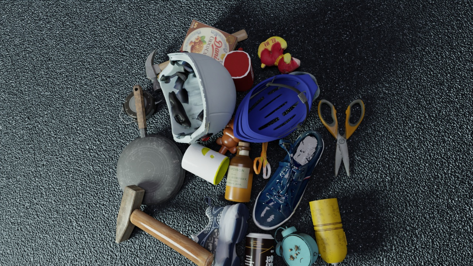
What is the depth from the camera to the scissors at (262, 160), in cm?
92.9
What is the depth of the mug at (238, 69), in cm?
97.4
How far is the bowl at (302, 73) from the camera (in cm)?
95.0
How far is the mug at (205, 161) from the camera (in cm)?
92.3
